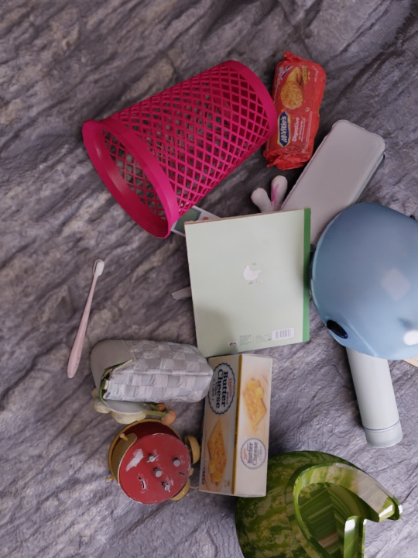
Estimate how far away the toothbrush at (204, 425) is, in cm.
114.2
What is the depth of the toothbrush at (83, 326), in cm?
104.2
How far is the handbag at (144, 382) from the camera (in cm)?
105.0
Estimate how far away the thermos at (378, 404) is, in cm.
123.0
